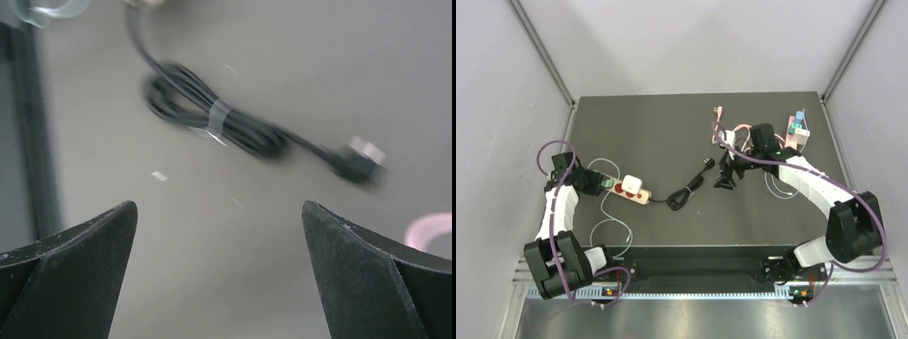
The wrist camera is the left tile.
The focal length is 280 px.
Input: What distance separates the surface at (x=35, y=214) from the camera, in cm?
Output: 31.9 cm
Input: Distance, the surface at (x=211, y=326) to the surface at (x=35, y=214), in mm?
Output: 236 mm
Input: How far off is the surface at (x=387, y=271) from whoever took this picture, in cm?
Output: 7.5 cm
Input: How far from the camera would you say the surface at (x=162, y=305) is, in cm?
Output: 28.0 cm
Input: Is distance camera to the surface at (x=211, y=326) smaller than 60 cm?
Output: yes
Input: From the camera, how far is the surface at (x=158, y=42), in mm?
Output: 332 mm
